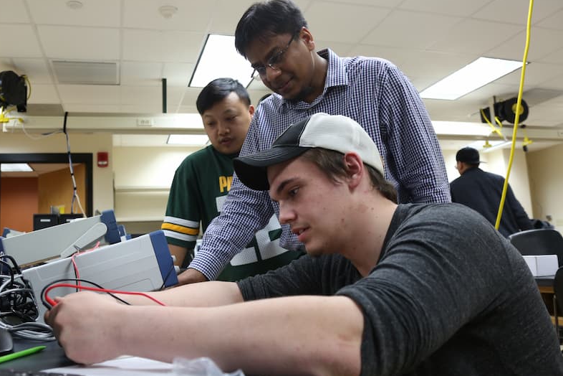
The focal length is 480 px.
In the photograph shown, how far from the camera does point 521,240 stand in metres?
3.17

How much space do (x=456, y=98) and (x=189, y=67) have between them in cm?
324

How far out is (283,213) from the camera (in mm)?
849

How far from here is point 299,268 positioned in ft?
3.29

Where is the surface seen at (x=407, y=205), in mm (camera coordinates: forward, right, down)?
(850, 222, 31)

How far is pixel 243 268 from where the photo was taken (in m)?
1.73

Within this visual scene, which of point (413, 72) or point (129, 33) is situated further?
point (413, 72)

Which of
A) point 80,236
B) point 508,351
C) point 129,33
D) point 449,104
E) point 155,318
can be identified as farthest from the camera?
point 449,104

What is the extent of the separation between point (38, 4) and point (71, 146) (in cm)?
327

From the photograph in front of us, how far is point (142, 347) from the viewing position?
21.8 inches

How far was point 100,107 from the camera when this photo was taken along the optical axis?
5567 mm

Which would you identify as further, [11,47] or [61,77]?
[61,77]

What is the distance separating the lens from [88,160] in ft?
20.2

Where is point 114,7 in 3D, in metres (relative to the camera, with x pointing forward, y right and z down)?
(3.27, -1.15, -1.24)

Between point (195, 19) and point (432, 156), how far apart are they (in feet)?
8.85

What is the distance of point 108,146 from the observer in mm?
6270

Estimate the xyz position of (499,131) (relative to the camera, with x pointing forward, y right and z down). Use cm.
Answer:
(510, 228, -59)

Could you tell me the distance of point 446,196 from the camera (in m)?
1.27

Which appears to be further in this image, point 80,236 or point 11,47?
point 11,47

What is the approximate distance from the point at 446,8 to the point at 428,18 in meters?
0.16

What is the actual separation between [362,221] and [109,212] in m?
0.87

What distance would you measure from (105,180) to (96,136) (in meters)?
0.59

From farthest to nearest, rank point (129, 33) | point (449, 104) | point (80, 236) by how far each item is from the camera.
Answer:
point (449, 104)
point (129, 33)
point (80, 236)
